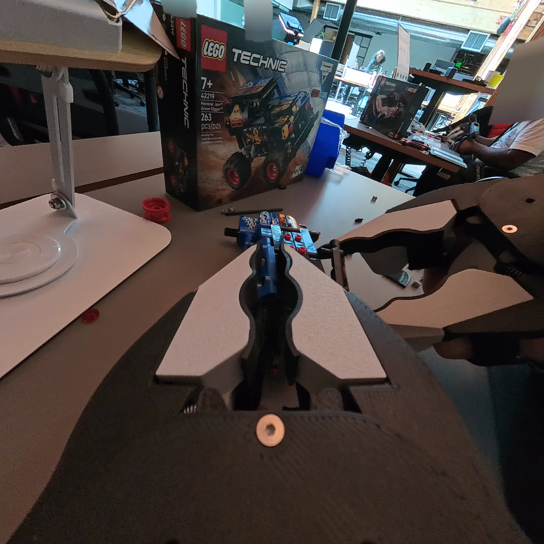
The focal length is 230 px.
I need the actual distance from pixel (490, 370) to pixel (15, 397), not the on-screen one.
14.9 inches
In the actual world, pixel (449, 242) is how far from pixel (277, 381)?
6.3 inches
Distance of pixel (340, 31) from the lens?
43.4 inches
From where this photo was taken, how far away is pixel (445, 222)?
5.7 inches
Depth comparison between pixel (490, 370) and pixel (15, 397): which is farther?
pixel (490, 370)
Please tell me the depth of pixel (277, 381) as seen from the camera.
7.0 inches
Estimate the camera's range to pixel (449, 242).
6.2 inches
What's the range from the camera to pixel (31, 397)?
5.5 inches
